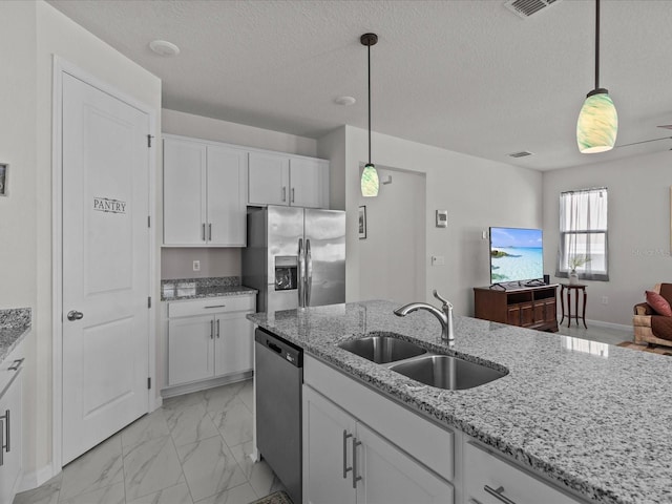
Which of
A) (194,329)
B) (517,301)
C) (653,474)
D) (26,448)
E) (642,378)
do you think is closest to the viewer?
(653,474)

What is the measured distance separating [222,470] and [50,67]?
2593mm

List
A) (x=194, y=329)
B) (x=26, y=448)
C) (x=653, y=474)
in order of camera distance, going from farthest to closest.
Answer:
(x=194, y=329), (x=26, y=448), (x=653, y=474)

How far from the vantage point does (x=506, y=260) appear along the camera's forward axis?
5652 mm

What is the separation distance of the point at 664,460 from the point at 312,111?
3698 mm

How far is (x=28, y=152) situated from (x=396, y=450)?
2.42 m

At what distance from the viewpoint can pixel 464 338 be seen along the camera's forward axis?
172cm

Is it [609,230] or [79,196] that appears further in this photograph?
[609,230]

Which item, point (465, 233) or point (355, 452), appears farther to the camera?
point (465, 233)

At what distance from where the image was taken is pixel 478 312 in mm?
5508

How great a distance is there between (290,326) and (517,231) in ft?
16.3

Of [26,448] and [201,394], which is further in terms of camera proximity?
[201,394]

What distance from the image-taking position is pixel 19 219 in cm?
205

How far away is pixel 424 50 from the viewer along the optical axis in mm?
2672

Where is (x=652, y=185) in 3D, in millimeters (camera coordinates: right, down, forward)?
(4713, -993, 5527)

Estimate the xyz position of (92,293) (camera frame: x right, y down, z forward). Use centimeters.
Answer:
(-161, 28, 246)

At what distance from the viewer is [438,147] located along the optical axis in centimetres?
515

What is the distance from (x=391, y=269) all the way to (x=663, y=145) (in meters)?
4.07

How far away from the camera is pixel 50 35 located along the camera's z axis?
7.15 feet

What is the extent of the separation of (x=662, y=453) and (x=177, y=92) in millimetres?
3833

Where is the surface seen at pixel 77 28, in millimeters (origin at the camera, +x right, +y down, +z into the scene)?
(-1634, -1409, 2344)

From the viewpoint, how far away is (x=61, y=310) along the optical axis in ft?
7.41

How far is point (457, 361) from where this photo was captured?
1.54 m
